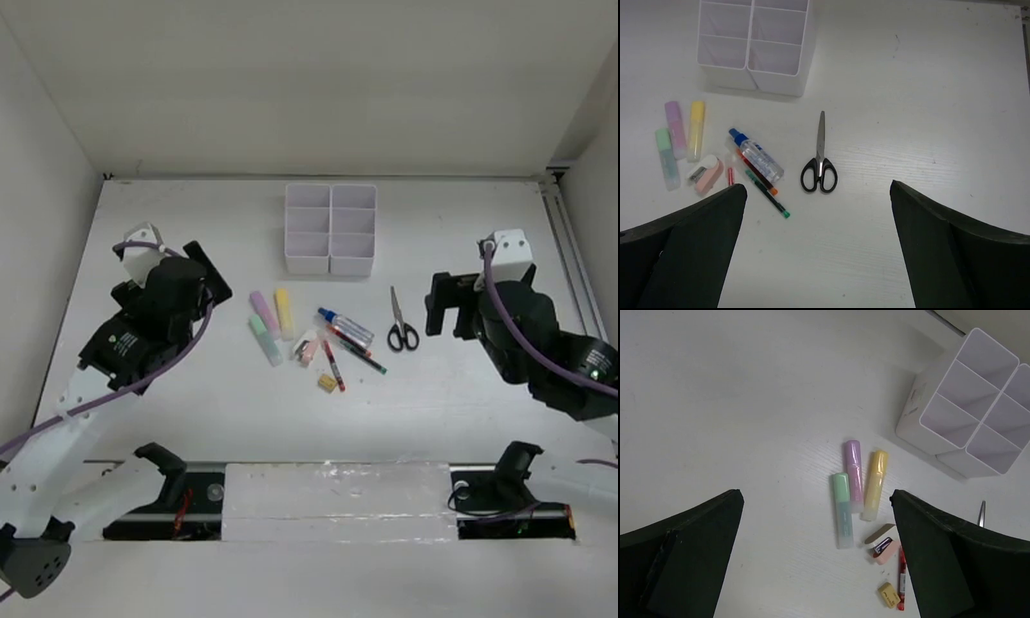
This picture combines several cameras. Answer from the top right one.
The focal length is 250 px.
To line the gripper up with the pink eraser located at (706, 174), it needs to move 20 centimeters to the left.
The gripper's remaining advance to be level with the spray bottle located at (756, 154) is 20 centimeters.
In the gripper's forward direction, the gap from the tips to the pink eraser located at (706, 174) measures 17 centimeters.
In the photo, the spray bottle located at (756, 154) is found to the left of the gripper.
